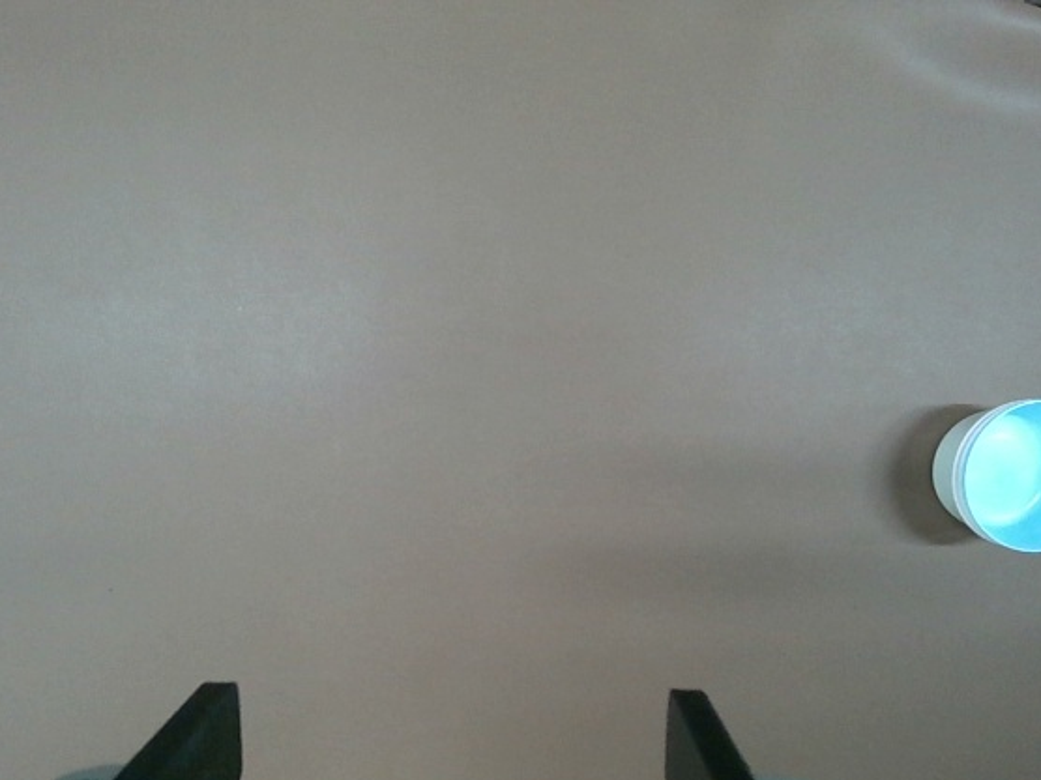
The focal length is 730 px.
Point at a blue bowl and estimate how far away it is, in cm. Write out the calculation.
Pixel: (1030, 477)
Opposite edges: (1011, 403), (1011, 548)
Span in pixels = 548 − 403 = 145 px
True span ≈ 11.7 cm
Depth = focal length × true span / span in pixels = 730 × 11.7 / 145 = 58.9 cm
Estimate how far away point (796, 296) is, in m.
0.596
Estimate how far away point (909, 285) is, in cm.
59.8
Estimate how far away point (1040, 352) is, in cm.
60.7
